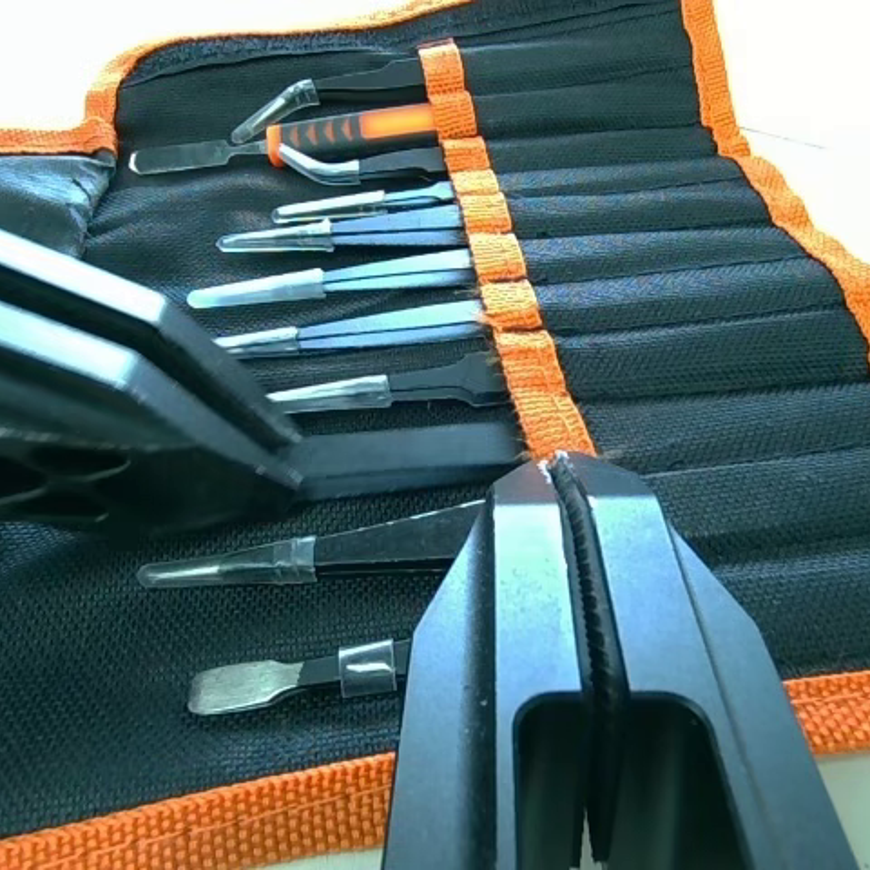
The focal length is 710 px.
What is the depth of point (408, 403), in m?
0.123
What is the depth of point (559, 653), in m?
0.062
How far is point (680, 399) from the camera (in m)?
0.120
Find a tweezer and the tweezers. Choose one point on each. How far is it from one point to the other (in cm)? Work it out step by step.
Tweezer: at (446, 267), depth ≈ 14.1 cm
Tweezers: at (423, 227), depth ≈ 15.1 cm
Difference in the image plane ≈ 1.2 cm
Depth difference = 15.1 - 14.1 = 1.0 cm
Straight-line distance = sqrt(difference in the image plane^2 + depth difference^2) = sqrt(1.2^2 + 1.0^2) = 1.6 cm
